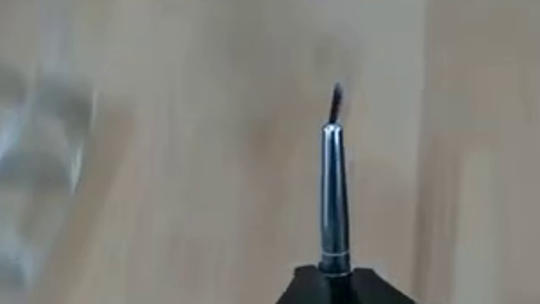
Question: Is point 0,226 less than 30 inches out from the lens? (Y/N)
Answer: Y

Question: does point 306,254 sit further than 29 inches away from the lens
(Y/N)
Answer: N

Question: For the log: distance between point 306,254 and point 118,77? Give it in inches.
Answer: Roughly 7 inches

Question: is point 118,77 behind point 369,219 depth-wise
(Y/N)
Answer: Y

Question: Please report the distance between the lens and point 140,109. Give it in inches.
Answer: Roughly 15 inches

